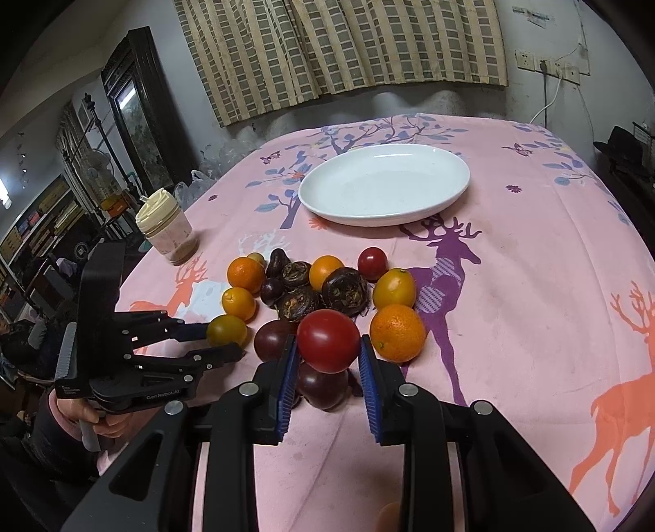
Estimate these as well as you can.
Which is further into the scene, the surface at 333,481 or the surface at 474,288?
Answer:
the surface at 474,288
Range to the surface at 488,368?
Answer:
15.4 centimeters
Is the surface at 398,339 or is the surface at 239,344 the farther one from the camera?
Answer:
the surface at 239,344
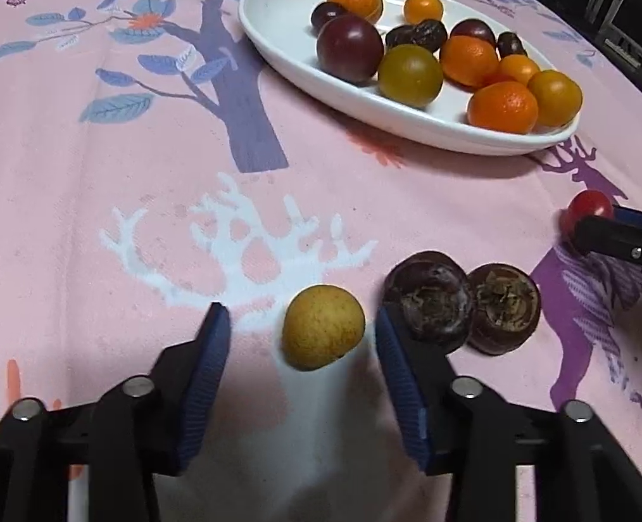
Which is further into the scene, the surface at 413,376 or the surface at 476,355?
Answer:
the surface at 476,355
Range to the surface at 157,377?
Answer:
8.3 centimeters
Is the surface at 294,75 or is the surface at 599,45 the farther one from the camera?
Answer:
the surface at 599,45
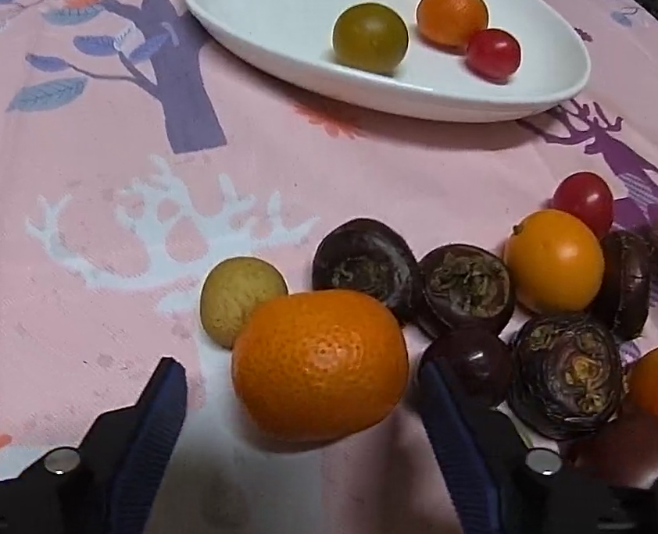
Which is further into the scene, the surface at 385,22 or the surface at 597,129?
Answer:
the surface at 597,129
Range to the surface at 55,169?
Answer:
17.1 centimeters
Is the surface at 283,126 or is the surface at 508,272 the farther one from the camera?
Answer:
the surface at 283,126
